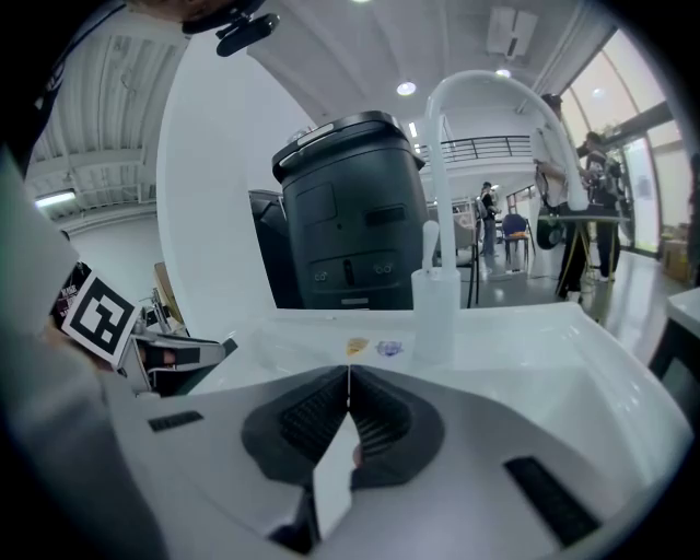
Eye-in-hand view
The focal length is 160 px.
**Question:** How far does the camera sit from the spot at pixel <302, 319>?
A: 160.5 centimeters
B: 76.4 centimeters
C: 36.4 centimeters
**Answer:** C

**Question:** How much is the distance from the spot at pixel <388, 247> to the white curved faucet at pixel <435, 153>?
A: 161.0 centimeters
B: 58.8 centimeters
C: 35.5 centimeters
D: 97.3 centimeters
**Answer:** C

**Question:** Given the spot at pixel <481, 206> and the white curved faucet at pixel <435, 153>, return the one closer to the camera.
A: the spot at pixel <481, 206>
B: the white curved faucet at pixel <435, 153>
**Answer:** B

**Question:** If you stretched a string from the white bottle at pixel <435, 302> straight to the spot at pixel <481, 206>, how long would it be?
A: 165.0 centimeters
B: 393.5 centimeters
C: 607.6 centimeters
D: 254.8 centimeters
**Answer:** B

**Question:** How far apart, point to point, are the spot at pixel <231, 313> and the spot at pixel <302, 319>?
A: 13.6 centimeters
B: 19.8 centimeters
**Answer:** B

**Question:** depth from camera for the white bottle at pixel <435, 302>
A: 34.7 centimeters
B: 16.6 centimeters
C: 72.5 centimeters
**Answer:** B

